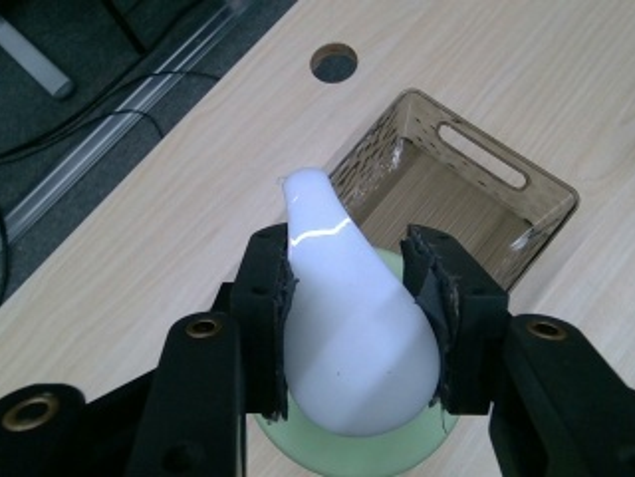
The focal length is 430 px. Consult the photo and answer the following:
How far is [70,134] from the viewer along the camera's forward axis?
1186 mm

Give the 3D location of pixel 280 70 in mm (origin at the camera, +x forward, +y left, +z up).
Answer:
(452, 38, 176)

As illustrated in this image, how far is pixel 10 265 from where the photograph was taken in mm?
1108

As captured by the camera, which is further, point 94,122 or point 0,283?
point 94,122

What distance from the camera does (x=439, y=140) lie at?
1.239 ft

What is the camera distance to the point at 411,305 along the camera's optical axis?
0.313ft

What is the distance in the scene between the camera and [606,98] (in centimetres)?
40.6

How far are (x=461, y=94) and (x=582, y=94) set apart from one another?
0.112 meters

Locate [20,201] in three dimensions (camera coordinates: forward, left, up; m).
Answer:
(1.149, 0.803, 0.100)

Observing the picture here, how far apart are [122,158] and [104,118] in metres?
0.140

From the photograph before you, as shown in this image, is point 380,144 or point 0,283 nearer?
point 380,144

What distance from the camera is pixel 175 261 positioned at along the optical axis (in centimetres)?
40.7

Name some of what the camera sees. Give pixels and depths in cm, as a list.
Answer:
- basket (489, 173): 36.5 cm

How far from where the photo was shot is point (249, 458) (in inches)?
13.89

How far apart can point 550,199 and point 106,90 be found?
1237 millimetres

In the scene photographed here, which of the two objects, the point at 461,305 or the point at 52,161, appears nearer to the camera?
the point at 461,305

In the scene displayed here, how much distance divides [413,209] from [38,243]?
1.092 meters

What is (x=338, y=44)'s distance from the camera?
45.5 centimetres
